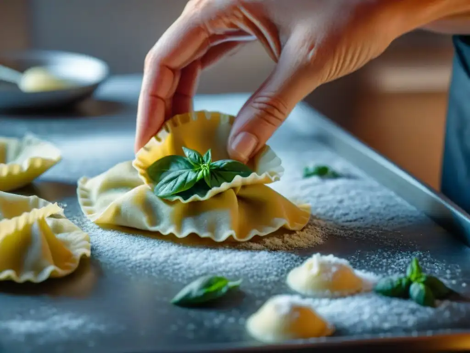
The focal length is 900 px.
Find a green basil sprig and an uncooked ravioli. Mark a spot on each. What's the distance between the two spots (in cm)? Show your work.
Green basil sprig: pixel (192, 174), depth ≈ 48.9 cm
Uncooked ravioli: pixel (193, 211), depth ≈ 49.0 cm
Offset in the image plane ≈ 2.0 cm
Depth offset = 49.0 - 48.9 = 0.1 cm
Straight-line distance = sqrt(offset in the image plane^2 + depth offset^2) = sqrt(2.0^2 + 0.1^2) = 2.0 cm
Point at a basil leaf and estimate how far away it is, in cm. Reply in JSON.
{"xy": [204, 291], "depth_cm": 41.2}
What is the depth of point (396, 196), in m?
0.554
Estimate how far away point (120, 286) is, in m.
0.431
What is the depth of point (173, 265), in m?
0.453
